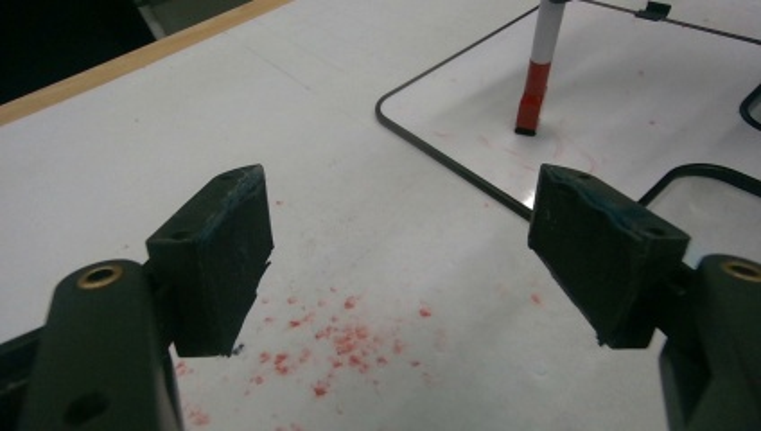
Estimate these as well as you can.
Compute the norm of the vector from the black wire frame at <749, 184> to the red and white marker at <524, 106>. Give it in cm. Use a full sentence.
The black wire frame at <749, 184> and the red and white marker at <524, 106> sit about 10.5 cm from each other.
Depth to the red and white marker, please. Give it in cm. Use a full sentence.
The z-distance from the camera to the red and white marker is 20.0 cm.
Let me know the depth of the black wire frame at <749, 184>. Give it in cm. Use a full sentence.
The distance from the camera to the black wire frame at <749, 184> is 17.6 cm.
